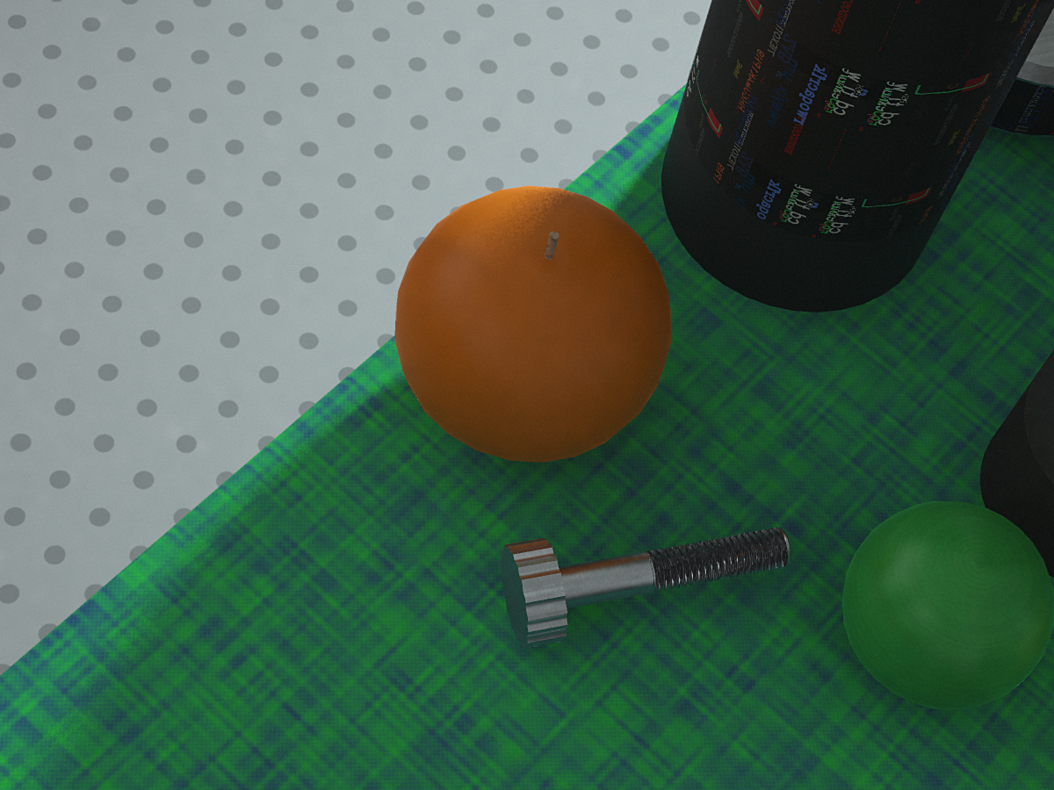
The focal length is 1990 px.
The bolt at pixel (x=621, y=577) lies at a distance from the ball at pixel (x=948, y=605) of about 0.088 m.
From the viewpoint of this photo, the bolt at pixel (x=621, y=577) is 0.545 m away.
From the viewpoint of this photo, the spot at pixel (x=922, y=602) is 0.517 m away.
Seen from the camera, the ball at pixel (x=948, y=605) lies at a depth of 0.515 m.
